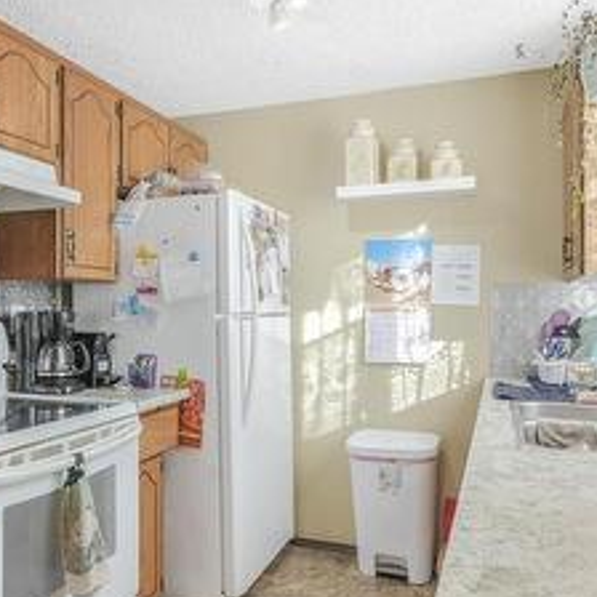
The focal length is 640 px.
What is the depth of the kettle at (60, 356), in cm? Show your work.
Endpoints: (35, 360), (90, 360)
Physical size ≈ 21.6 cm
Apparent size = 90 − 35 = 55 px
Depth = focal length × physical size / apparent size = 640 × 21.6 / 55 = 251.3 cm
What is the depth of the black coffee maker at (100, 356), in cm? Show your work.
Endpoints: (97, 331), (97, 388)
Physical size ≈ 23.3 cm
Apparent size = 388 − 331 = 57 px
Depth = focal length × physical size / apparent size = 640 × 23.3 / 57 = 261.6 cm
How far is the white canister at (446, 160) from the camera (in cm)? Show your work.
Endpoints: (446, 139), (446, 179)
Physical size ≈ 18.2 cm
Apparent size = 179 − 139 = 40 px
Depth = focal length × physical size / apparent size = 640 × 18.2 / 40 = 291.2 cm
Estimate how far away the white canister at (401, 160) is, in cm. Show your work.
Endpoints: (403, 137), (403, 182)
Physical size ≈ 21.2 cm
Apparent size = 182 − 137 = 45 px
Depth = focal length × physical size / apparent size = 640 × 21.2 / 45 = 301.5 cm
